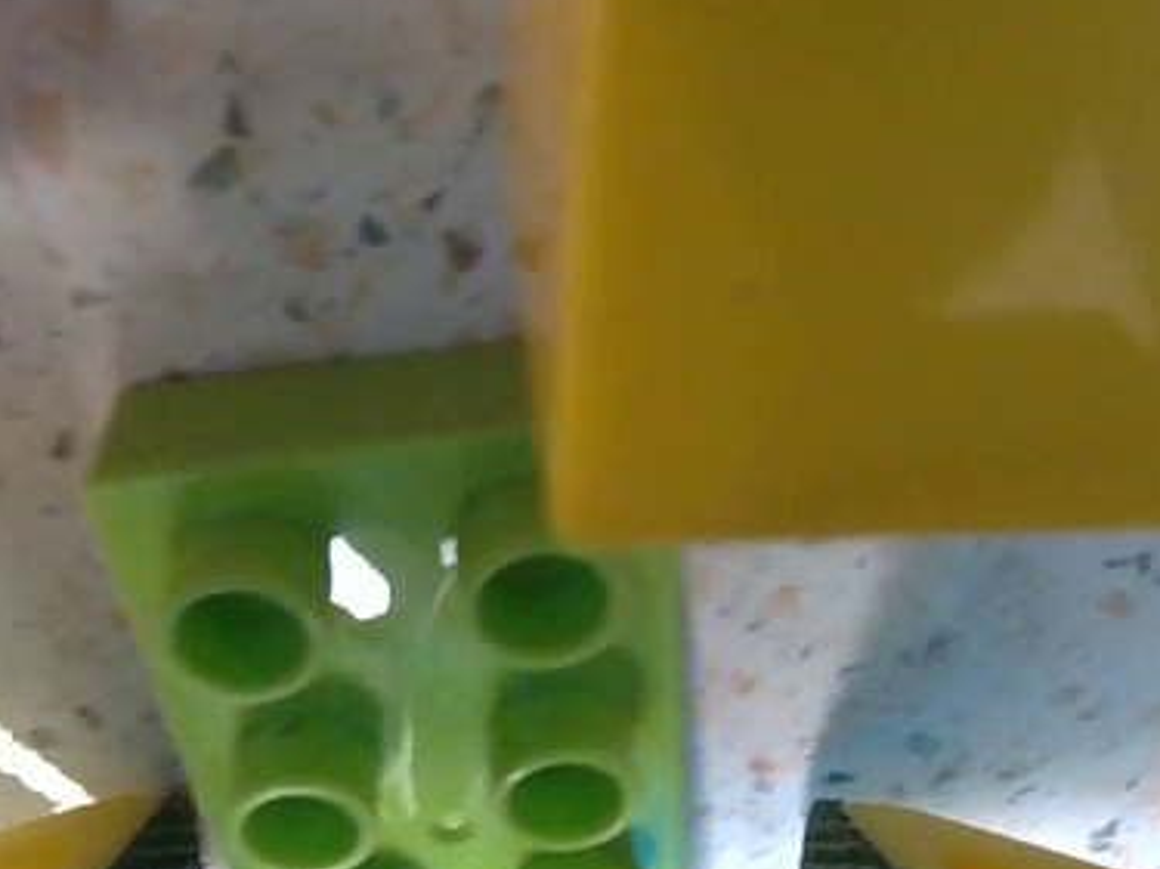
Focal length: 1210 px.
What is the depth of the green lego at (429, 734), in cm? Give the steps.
True size ≈ 3.1 cm
Endpoints: (182, 763), (683, 706)
Size in the image = sqrt((683 - 182)^2 + (763 - 706)^2) = 504 px
Distance from the camera = focal length * true size / size in the image = 1210 * 3.1 / 504 = 7.4 cm
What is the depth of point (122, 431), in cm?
6.7
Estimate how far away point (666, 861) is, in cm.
8.6
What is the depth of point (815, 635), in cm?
8.5
